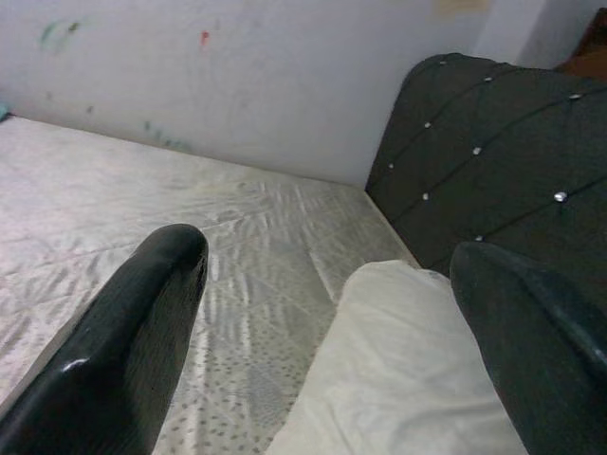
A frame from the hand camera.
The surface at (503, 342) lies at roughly 8.0 cm from the camera.
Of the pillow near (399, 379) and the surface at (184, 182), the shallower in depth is the pillow near (399, 379).
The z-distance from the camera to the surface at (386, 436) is 39.2 cm.
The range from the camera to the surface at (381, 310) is 58.6 cm.
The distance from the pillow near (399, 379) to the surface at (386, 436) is 7.6 cm.
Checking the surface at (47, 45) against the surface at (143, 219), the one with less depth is the surface at (143, 219).
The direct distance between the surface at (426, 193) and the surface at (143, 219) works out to 73.0 cm.
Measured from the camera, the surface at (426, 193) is 107.5 cm away.
